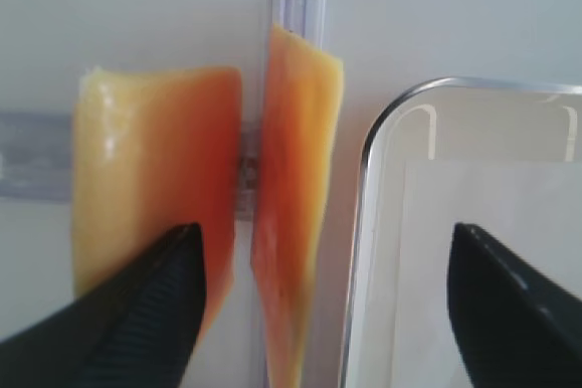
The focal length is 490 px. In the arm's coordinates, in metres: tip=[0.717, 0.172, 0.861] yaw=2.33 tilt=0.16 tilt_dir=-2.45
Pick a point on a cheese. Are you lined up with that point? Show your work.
Cheese: pixel (305, 83)
Where the gripper would land: (327, 244)
Error right in the picture ≈ -0.005 m
Error up in the picture ≈ 0.041 m
Picture right, in the arm's axes = (cos(yaw), sin(yaw)) = (cos(2.33), sin(2.33)) = (-0.688, 0.725)
Picture up, in the arm's axes = (-sin(yaw), cos(yaw)) = (-0.725, -0.688)
Move = error right × picture right + error up × picture up = -0.005 × (-0.688, 0.725) + 0.041 × (-0.725, -0.688) = (-0.026, -0.032) m
New position = tip + move = (0.717, 0.172) + (-0.026, -0.032) = (0.691, 0.140) m
Length of the move = √((-0.026)² + (-0.032)²) = 0.041 m
Lined up (within 0.02 m)? 0.041 ≥ 0.02, so no
